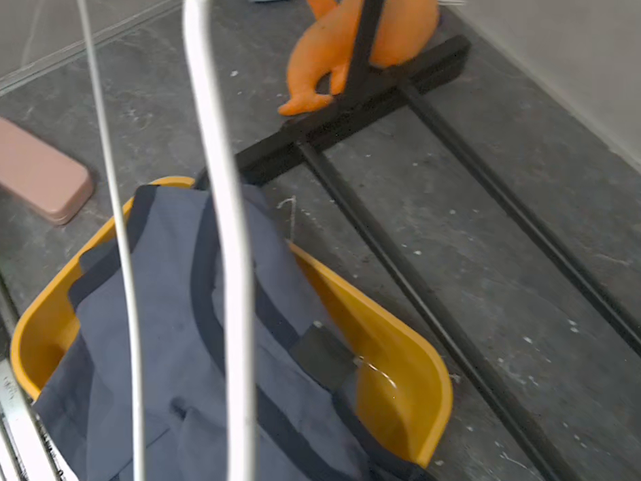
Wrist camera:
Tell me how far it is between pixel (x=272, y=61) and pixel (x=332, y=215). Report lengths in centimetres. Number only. 23.7
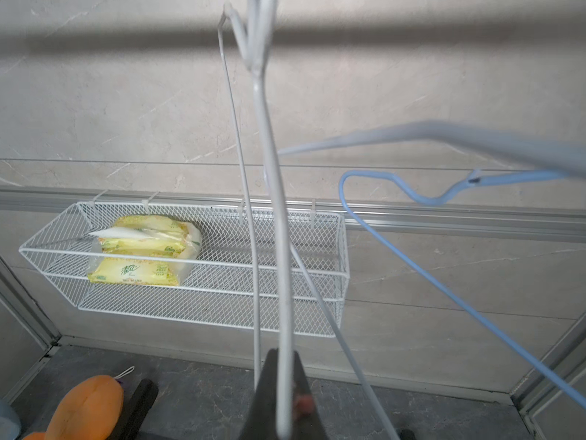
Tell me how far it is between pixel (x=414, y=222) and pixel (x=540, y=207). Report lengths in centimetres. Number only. 16.4
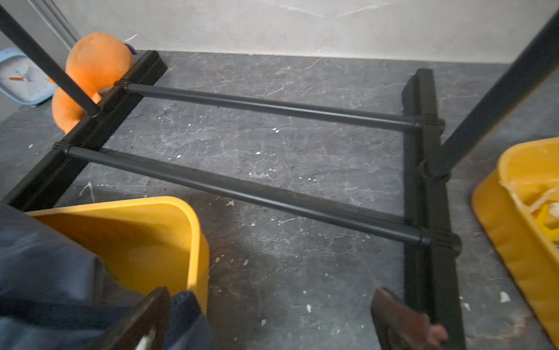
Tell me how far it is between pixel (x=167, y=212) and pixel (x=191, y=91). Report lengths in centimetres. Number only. 27.1
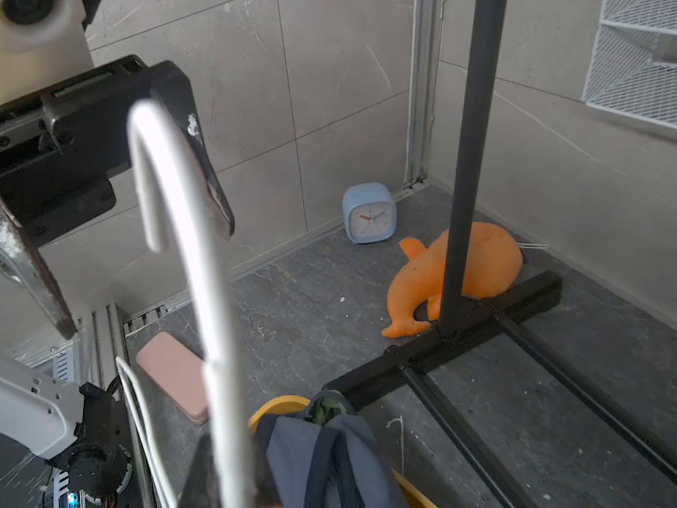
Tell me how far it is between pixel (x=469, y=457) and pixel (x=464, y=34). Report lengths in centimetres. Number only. 61.7
